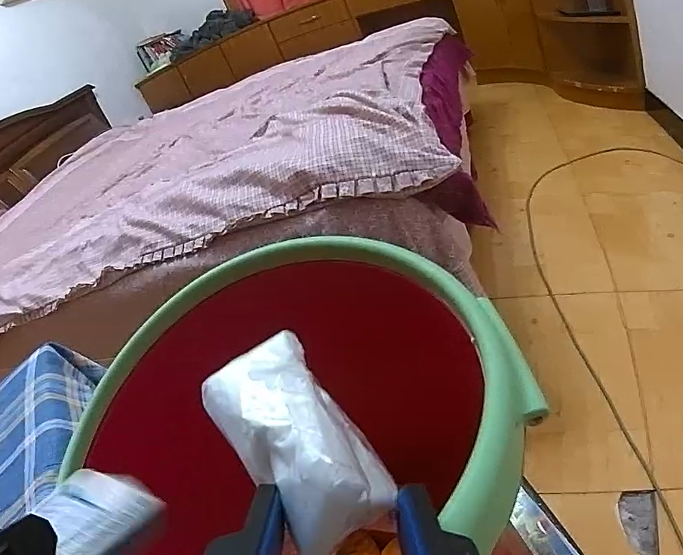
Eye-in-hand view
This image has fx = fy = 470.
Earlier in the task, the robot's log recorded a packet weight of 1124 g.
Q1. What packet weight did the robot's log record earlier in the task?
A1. The log recorded a packet weight of 1124 g.

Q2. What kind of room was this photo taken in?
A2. It was taken in a bedroom with a tan tiled floor.

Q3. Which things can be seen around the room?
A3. A bed with a checked cover, wooden cabinets, a round red surface with a green rim, a blue plaid cloth and a long cable on the floor are in view.

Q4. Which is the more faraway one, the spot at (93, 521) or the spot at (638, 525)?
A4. the spot at (638, 525)

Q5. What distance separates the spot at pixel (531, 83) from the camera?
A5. 2368 mm

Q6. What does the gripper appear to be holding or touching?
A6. It appears to be holding a crinkled white packet or bundle.

